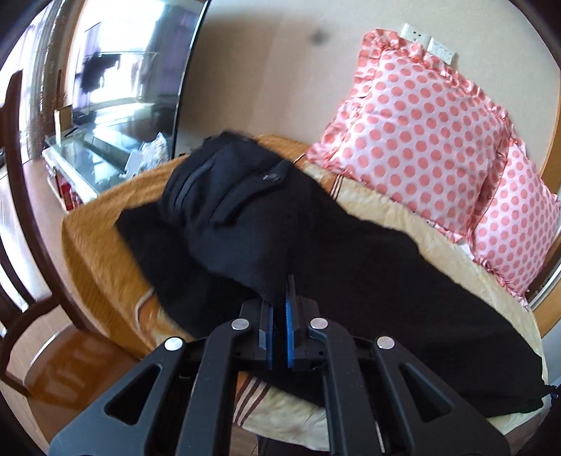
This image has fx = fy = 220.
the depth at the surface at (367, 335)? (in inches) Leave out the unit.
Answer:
5.8
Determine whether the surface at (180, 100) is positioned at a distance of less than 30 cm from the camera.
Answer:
no
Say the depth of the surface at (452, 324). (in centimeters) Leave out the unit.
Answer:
18.2
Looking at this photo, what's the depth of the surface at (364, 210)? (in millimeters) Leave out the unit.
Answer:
368
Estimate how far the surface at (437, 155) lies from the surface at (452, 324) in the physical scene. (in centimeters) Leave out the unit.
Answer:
39.5
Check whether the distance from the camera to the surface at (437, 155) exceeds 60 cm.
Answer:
no
